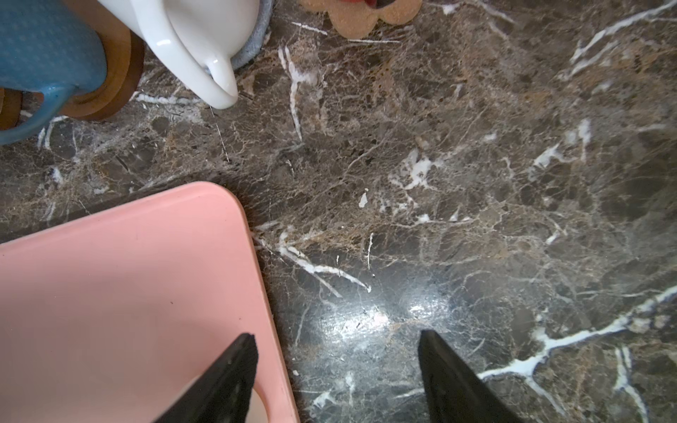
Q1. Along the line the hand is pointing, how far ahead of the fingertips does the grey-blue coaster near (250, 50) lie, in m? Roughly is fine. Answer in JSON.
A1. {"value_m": 0.16}

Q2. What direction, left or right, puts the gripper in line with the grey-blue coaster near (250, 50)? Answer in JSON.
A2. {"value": "left"}

